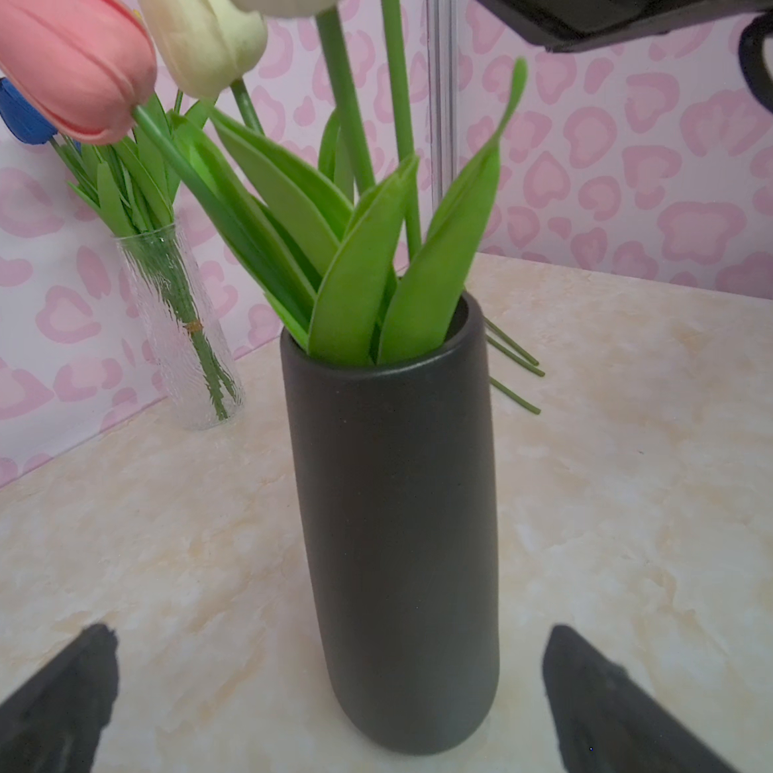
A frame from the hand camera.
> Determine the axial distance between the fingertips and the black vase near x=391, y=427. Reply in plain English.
It's 2.1 in.
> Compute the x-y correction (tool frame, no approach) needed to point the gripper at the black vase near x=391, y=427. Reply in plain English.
You'd go 0.8 in right and 0.8 in up.
